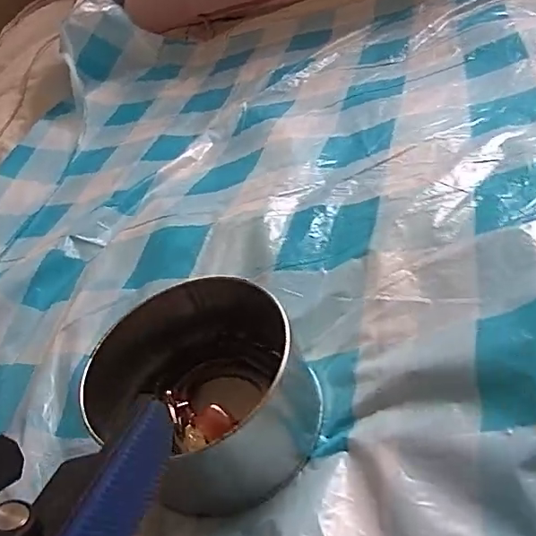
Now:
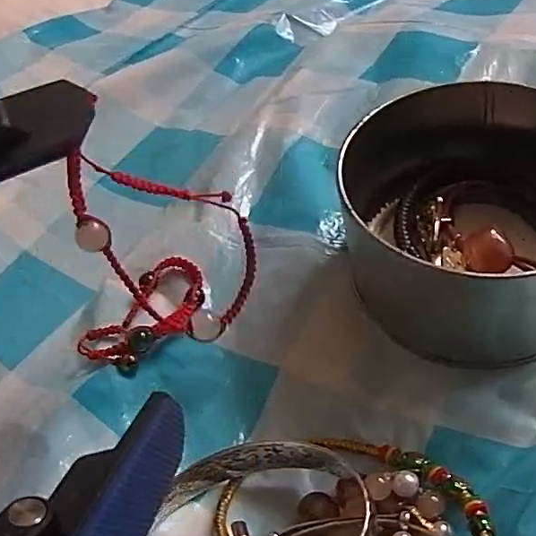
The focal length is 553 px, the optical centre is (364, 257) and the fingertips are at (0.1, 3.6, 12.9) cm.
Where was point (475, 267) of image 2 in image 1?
[207, 438]
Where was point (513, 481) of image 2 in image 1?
out of view
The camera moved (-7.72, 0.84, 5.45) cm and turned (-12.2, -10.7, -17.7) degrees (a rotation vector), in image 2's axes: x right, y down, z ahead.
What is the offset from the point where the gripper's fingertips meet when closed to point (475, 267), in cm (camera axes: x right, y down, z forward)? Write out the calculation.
In image 1: (207, 438)
Lens distortion: too large to triangulate
Depth by eye ≈ 18.9 cm
Right of the camera = (x − centre x) × depth ÷ focal length = (475 − 364) × 18.9 ÷ 553 = 3.8 cm
Down from the camera = (y − centre y) × depth ÷ focal length = (267 − 257) × 18.9 ÷ 553 = 0.3 cm
Offset = (right, down, depth) − fingertips = (3.8, 0.3, 18.9) − (0.1, 3.6, 12.9) = (3.7, -3.3, 6.0) cm
Is that point where the fingertips would close? no
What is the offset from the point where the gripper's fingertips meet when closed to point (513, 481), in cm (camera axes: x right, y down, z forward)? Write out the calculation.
In image 1: out of view, so can't triangulate
Depth by eye ≈ 14.1 cm
Right of the camera ≈ 4.1 cm
Down from the camera ≈ 6.2 cm
Offset = (right, down, depth) − fingertips = (4.1, 6.2, 14.1) − (0.1, 3.6, 12.9) = (4.0, 2.6, 1.2) cm
Is that point where the fingertips would close? no
